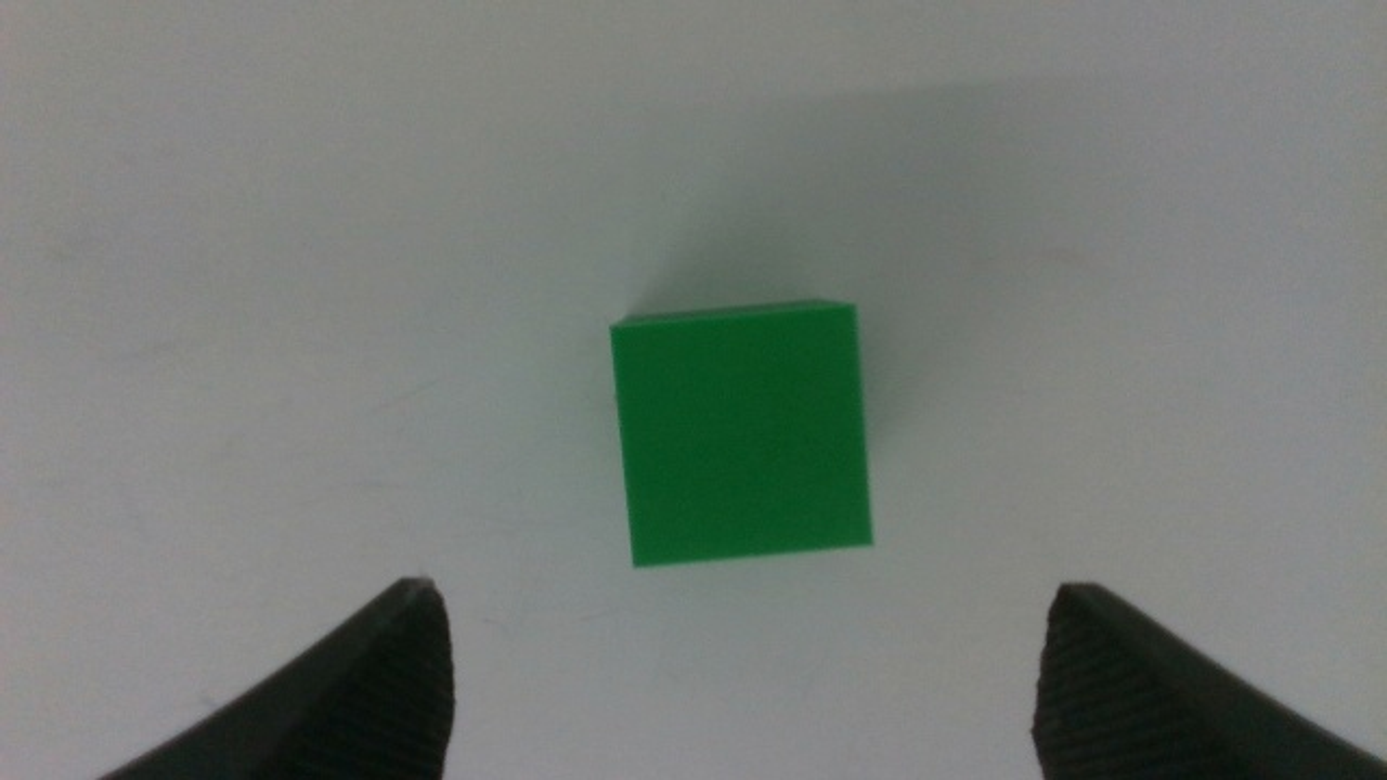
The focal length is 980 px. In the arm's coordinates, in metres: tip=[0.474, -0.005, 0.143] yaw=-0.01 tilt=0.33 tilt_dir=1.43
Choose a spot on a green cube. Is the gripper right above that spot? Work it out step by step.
Green cube: pixel (742, 436)
Where the gripper would land: (705, 546)
Gap right in the image: about 0.007 m
Gap up in the image: about 0.022 m
Image right, in the arm's axes = (cos(yaw), sin(yaw)) = (cos(-0.01), sin(-0.01)) = (1.000, -0.010)
Image up, in the arm's axes = (-sin(yaw), cos(yaw)) = (0.010, 1.000)
Move = gap right * image right + gap up * image up = 0.007 * (1.000, -0.010) + 0.022 * (0.010, 1.000) = (0.007, 0.022) m
Goal = tip + move = (0.474, -0.005) + (0.007, 0.022) = (0.481, 0.017) m
Distance to move = sqrt(0.007^2 + 0.022^2) = 0.023 m
Lined up (within 0.02 m)? 0.023 >= 0.02, so no
